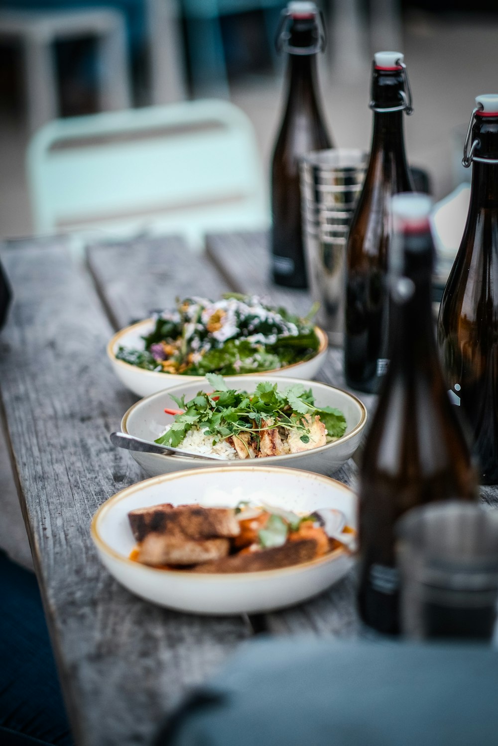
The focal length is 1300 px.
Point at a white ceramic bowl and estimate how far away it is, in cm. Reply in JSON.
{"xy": [223, 495], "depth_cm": 107.0}
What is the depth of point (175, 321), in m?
1.408
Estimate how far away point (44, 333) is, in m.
1.607
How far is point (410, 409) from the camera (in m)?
0.904
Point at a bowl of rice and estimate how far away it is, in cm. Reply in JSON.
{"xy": [224, 449], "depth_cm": 114.4}
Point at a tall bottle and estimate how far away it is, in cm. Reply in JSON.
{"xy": [406, 420], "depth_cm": 90.5}
